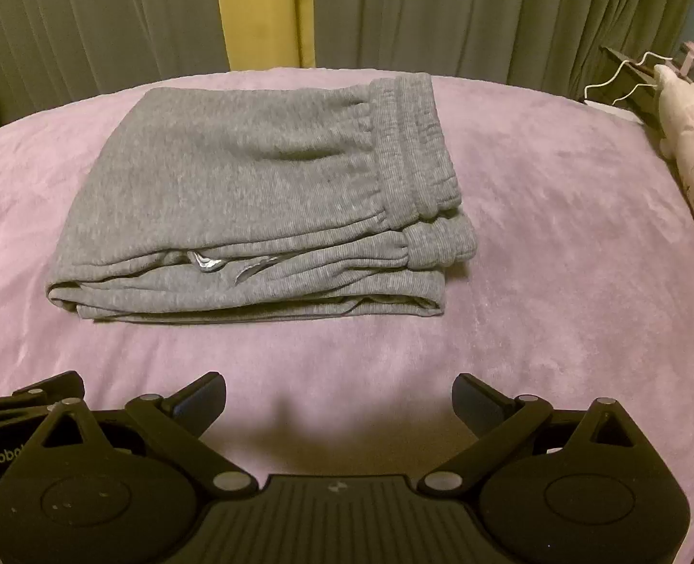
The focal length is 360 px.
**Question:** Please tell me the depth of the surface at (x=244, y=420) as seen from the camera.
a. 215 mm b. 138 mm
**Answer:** a. 215 mm

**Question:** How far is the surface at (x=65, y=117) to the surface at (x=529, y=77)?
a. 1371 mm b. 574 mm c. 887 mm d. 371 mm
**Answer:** a. 1371 mm

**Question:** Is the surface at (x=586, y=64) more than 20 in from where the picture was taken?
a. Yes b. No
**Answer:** a. Yes

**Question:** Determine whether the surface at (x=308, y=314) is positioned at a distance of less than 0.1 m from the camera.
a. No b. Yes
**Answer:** a. No

